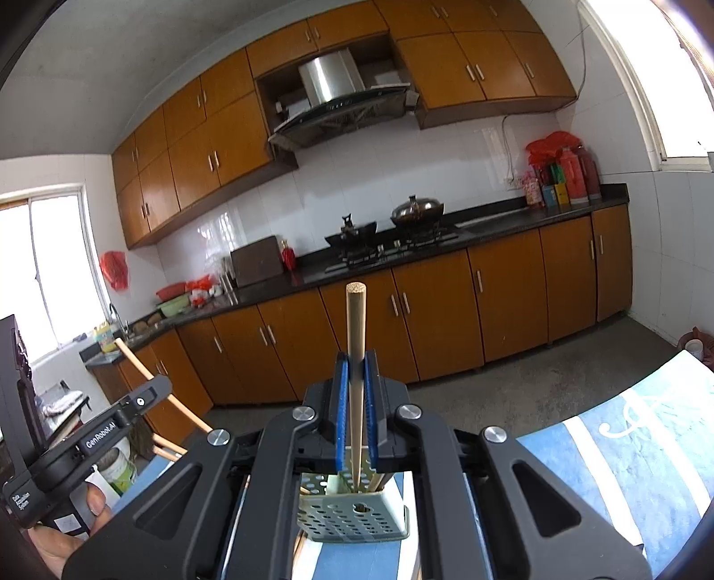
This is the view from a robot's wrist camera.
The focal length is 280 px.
Between the point at (185, 264) and the point at (562, 196), the greater distance from the camera belongs to the point at (185, 264).
Relative to the camera, the point at (338, 308) is deeper than the point at (470, 510) by 1.35 m.
Of the two, the point at (466, 353) and the point at (415, 157), the one nearest the camera is the point at (466, 353).
In this image, the depth of the point at (303, 196) is roughly 1.82 m.
Between the point at (185, 264) and the point at (562, 196), the distance is 2.97 m.
The Euclidean distance from the point at (470, 510) to the point at (303, 196) measures 1.95 m.
